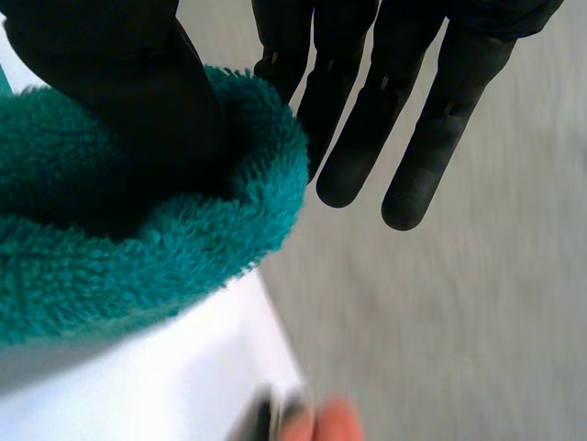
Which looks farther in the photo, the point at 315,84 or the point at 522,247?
the point at 522,247

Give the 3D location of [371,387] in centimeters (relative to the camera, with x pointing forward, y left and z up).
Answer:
(62.8, -14.3, -29.6)

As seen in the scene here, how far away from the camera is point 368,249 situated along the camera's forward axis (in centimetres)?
61.8

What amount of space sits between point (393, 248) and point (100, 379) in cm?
49.2

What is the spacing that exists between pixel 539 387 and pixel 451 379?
0.139m

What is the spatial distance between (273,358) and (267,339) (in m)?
0.028

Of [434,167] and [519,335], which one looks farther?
[519,335]

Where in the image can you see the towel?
(138, 249)

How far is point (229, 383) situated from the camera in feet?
1.212

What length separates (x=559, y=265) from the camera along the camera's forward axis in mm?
577

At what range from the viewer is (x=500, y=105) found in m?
0.577

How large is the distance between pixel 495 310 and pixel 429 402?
19.4 centimetres

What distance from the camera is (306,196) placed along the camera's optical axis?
2.069 ft

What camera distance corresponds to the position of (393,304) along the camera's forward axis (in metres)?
0.617

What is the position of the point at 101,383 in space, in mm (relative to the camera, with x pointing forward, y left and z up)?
(221, 117, -102)

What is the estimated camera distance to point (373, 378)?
0.627 meters

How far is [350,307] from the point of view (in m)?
0.627

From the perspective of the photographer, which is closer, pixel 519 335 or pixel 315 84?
pixel 315 84
